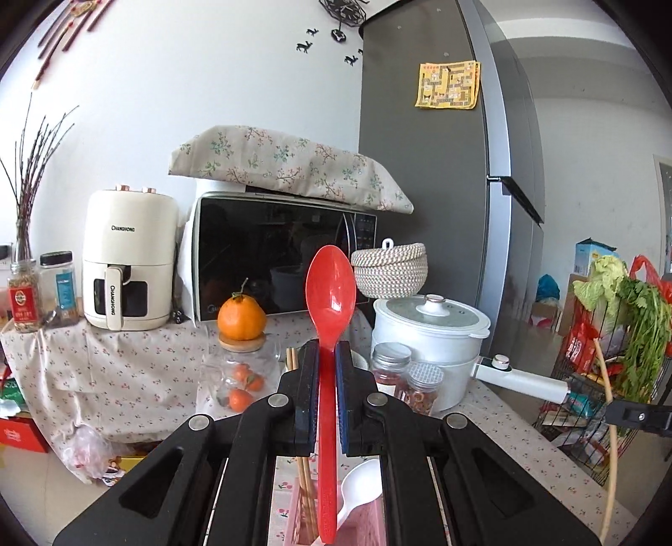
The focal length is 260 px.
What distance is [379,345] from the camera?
0.385m

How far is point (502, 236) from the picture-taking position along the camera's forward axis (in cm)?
55.2

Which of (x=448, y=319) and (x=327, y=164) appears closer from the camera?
(x=448, y=319)

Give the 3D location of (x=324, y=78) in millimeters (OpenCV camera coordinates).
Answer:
(-18, -849, 819)

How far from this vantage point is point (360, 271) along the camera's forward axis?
54.2cm

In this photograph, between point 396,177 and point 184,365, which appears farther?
point 396,177

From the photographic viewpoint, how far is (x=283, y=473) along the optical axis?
0.904 feet

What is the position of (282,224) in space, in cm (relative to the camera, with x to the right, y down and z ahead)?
(-9.7, -12.5, 52.9)

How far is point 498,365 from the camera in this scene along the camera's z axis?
0.378m

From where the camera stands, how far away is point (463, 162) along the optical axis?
2.020ft

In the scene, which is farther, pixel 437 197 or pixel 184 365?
pixel 437 197

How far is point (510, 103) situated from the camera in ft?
1.646

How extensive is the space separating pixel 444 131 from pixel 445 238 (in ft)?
1.140

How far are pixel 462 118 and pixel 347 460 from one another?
34.88 inches

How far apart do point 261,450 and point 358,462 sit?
343 mm

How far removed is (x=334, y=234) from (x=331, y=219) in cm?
3.9

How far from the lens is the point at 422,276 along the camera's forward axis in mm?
526

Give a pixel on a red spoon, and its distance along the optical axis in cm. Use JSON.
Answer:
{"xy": [330, 289], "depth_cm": 15.1}
